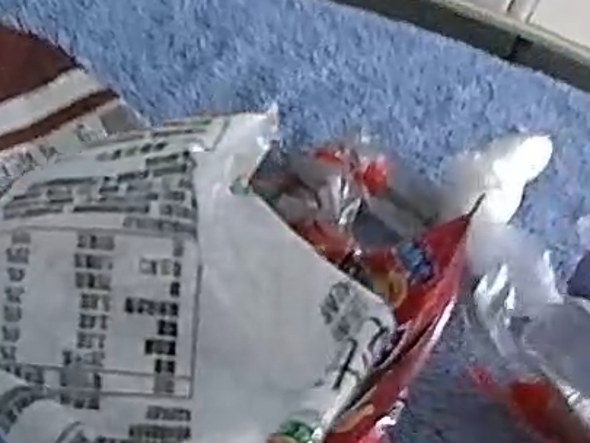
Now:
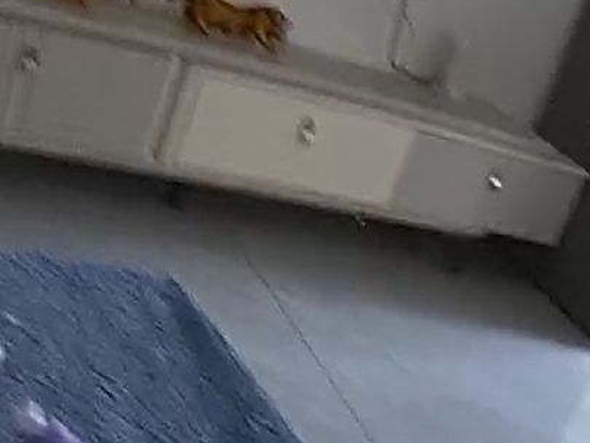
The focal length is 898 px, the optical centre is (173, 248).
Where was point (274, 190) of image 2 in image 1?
out of view
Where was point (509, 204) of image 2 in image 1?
out of view
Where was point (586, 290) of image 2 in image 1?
out of view
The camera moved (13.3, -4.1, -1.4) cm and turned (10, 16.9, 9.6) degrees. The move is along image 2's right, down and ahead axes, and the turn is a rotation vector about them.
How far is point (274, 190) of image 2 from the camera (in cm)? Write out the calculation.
In image 1: out of view, so can't triangulate
Estimated depth ≈ 201.4 cm
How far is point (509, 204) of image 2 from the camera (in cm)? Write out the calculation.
In image 1: out of view, so can't triangulate
Estimated depth ≈ 220.8 cm
